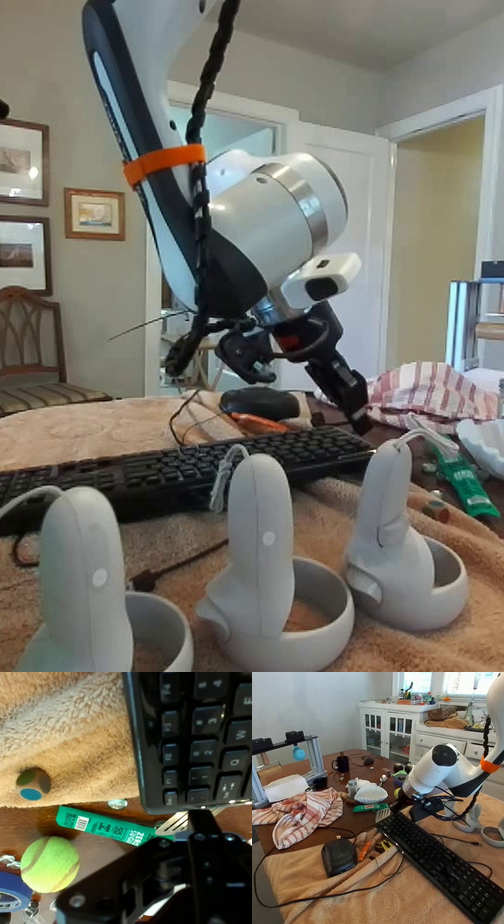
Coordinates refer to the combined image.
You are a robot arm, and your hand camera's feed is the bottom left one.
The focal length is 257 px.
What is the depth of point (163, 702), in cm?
11.6
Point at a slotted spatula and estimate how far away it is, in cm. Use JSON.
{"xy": [172, 824], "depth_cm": 23.8}
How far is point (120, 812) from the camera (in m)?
0.27
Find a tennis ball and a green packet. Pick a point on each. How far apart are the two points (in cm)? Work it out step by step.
Tennis ball: pixel (50, 864), depth ≈ 27.2 cm
Green packet: pixel (101, 826), depth ≈ 26.8 cm
Gap across the image ≈ 6.8 cm
Depth gap = 27.2 - 26.8 = 0.4 cm
Distance = sqrt(gap across the image^2 + depth gap^2) = sqrt(6.8^2 + 0.4^2) = 6.8 cm
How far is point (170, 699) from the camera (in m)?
0.11
